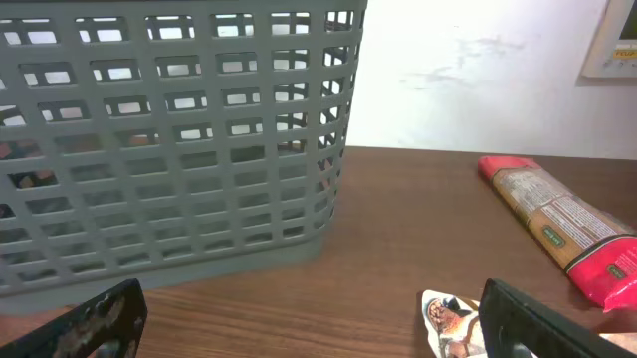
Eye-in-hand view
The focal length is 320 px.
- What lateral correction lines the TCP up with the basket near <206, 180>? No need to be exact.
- Left by 3 in.
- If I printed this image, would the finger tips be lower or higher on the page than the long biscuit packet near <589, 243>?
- Lower.
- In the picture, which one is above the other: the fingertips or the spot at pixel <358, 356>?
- The fingertips.
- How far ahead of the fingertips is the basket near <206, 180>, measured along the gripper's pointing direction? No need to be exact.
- 6 in.
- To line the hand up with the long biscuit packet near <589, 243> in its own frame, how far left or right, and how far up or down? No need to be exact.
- Right by 11 in and down by 5 in.
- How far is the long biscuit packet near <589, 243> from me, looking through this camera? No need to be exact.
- 13 in.
